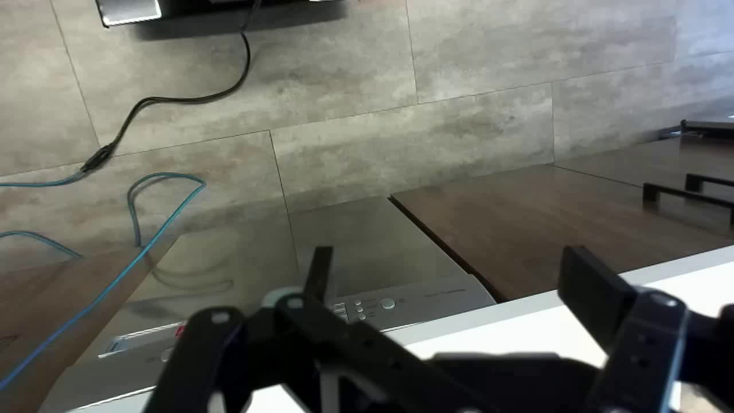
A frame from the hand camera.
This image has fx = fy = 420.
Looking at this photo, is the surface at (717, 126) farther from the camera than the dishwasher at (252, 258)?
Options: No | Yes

Yes

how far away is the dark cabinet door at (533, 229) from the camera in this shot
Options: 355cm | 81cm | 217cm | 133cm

81cm

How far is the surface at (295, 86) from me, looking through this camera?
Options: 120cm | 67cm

120cm

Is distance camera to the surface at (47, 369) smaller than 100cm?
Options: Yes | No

Yes

